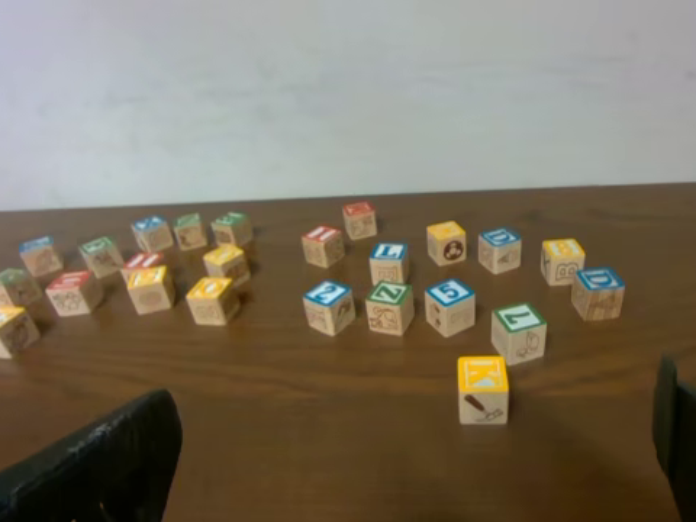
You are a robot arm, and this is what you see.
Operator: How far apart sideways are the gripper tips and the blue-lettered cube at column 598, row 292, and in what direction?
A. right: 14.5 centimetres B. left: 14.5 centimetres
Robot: A.
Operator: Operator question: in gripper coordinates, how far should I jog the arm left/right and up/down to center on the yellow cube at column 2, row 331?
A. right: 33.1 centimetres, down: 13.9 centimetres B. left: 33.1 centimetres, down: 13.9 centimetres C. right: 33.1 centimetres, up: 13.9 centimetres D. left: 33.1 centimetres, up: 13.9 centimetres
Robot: B.
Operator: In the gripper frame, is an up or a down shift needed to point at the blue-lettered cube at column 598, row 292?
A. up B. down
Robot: B.
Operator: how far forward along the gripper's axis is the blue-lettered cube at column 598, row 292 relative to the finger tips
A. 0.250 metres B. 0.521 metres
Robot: A.
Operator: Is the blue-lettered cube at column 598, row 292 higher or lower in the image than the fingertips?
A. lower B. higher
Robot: B.
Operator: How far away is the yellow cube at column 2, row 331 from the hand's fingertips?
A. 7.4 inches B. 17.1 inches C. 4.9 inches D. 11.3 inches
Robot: B.
